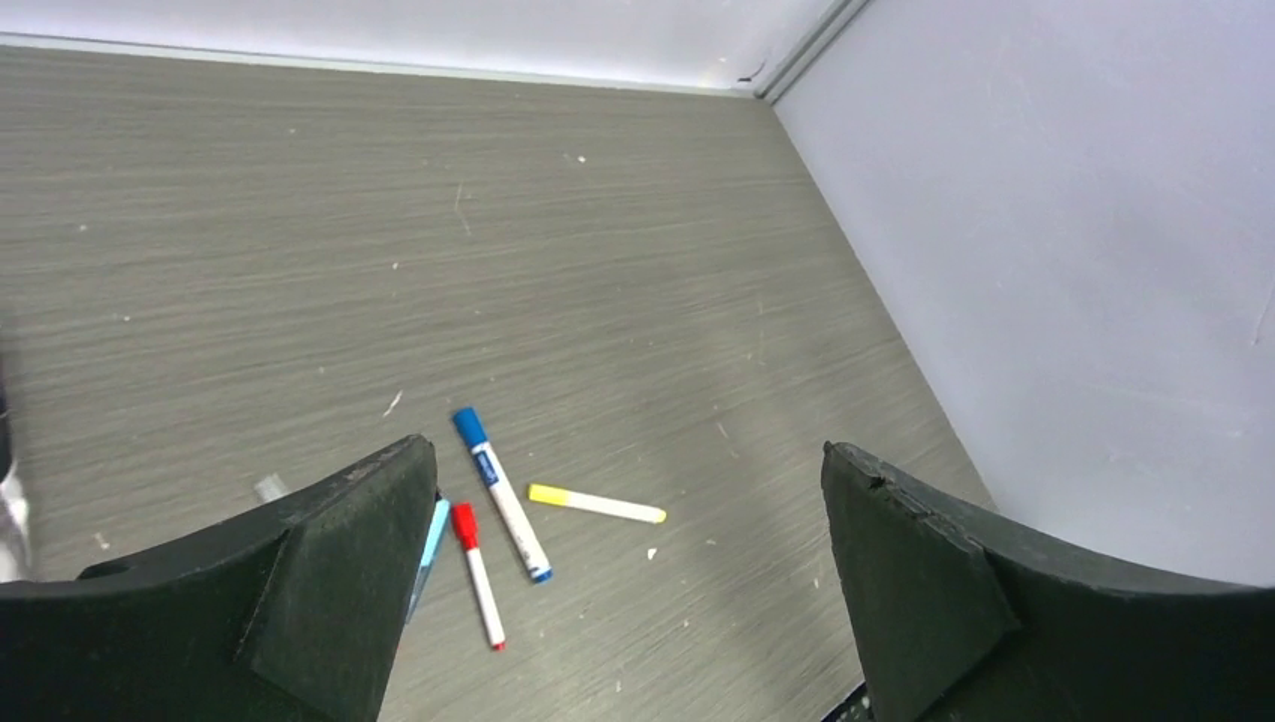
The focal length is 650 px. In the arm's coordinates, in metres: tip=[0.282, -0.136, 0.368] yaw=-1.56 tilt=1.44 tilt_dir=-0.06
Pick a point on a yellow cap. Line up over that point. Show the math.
Yellow cap: pixel (546, 495)
Spot straight below the gripper: (367, 645)
Error right in the picture ~ 0.111 m
Error up in the picture ~ 0.118 m
Picture right, in the arm's axes = (cos(yaw), sin(yaw)) = (cos(-1.56), sin(-1.56)) = (0.011, -1.000)
Picture up, in the arm's axes = (-sin(yaw), cos(yaw)) = (1.000, 0.011)
Move = error right * picture right + error up * picture up = 0.111 * (0.011, -1.000) + 0.118 * (1.000, 0.011) = (0.119, -0.110) m
Goal = tip + move = (0.282, -0.136) + (0.119, -0.110) = (0.401, -0.246) m
Distance to move = sqrt(0.119**2 + (-0.110)**2) = 0.162 m
Lined up already (within 0.02 m)? 0.162 >= 0.02, so no
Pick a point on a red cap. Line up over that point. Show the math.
Red cap: pixel (462, 512)
Spot straight below the gripper: (367, 645)
Error right in the picture ~ 0.046 m
Error up in the picture ~ 0.093 m
Picture right, in the arm's axes = (cos(yaw), sin(yaw)) = (cos(-1.56), sin(-1.56)) = (0.011, -1.000)
Picture up, in the arm's axes = (-sin(yaw), cos(yaw)) = (1.000, 0.011)
Move = error right * picture right + error up * picture up = 0.046 * (0.011, -1.000) + 0.093 * (1.000, 0.011) = (0.094, -0.045) m
Goal = tip + move = (0.282, -0.136) + (0.094, -0.045) = (0.376, -0.181) m
Distance to move = sqrt(0.094**2 + (-0.045)**2) = 0.104 m
Lined up already (within 0.02 m)? 0.104 >= 0.02, so no
